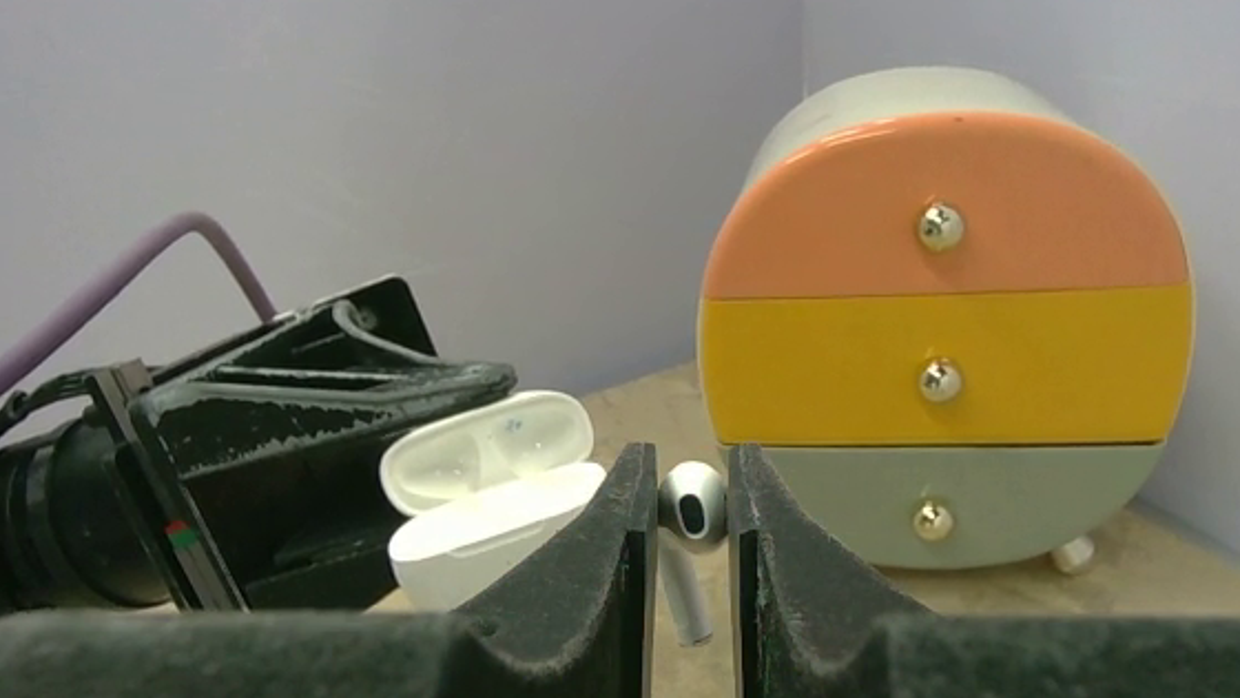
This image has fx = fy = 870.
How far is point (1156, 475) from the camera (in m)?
0.541
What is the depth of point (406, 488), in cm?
19.3
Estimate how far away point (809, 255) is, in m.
0.398
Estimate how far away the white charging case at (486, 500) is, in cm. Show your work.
Physical size ~ 4.4 cm
Endpoints: (396, 532), (593, 463)
Apparent size = sqrt((593 - 396)**2 + (532 - 463)**2) = 209 px
Distance = focal length * physical size / apparent size = 870 * 4.4 / 209 = 18.3 cm
